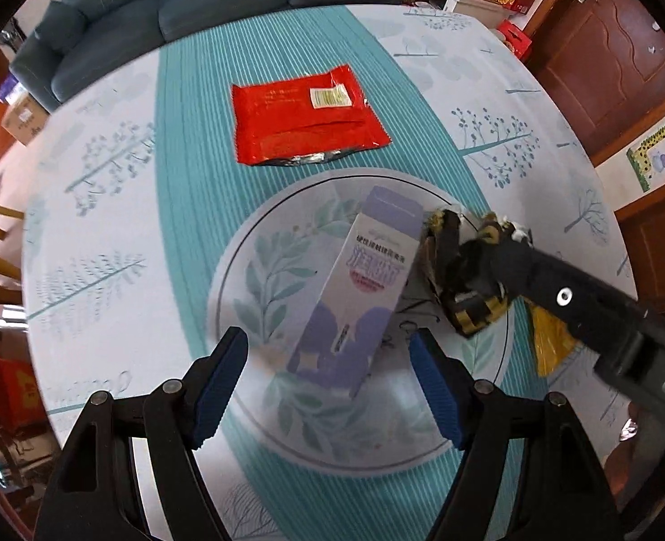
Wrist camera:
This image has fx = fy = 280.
So how much further back is the point at (x=315, y=448) than the point at (x=447, y=362), then?
Answer:
2.1 inches
Between the point at (x=439, y=151) and the point at (x=447, y=362), what's the distance?
Answer:
6.4 inches
does the camera sit more than 9 inches from the point at (x=199, y=311)
(yes/no)
Answer:
No
Calculate the distance from the point at (x=506, y=294) to the point at (x=309, y=241).
Answer:
4.4 inches
Can you tell how far the point at (x=506, y=294) is from the camera?
Answer:
4.5 inches
